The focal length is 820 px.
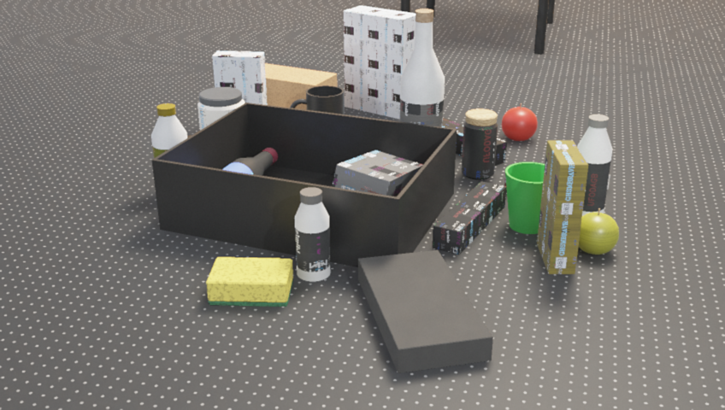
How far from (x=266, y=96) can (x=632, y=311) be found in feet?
3.002

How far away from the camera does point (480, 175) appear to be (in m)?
1.479

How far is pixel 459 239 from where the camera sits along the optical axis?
1224 millimetres

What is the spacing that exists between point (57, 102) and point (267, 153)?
68.5 cm

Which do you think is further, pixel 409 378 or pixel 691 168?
pixel 691 168

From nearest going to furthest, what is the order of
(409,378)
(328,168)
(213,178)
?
(409,378), (213,178), (328,168)

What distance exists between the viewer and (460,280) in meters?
1.168

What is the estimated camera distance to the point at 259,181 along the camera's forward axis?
1.205 m

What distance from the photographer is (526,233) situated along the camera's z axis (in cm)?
129.7

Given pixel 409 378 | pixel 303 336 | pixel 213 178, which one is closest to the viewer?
pixel 409 378

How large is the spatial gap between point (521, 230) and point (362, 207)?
0.289 m

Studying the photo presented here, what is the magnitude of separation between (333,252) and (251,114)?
420mm

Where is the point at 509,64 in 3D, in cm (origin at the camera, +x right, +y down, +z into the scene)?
(38.7, -37.2, 217.9)

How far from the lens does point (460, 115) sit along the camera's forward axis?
1.808 m

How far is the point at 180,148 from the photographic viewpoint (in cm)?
132.4

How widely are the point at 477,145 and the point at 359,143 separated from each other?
0.208 m

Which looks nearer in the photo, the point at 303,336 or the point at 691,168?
the point at 303,336

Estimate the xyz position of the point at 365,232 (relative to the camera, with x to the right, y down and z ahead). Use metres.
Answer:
(0.004, 0.040, 1.174)

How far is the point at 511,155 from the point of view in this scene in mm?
1595

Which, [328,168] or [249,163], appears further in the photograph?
[328,168]

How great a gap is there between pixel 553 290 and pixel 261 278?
40.3 cm

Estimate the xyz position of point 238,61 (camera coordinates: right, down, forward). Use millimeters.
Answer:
(-250, -290, 1658)

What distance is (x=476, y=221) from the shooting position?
4.172ft
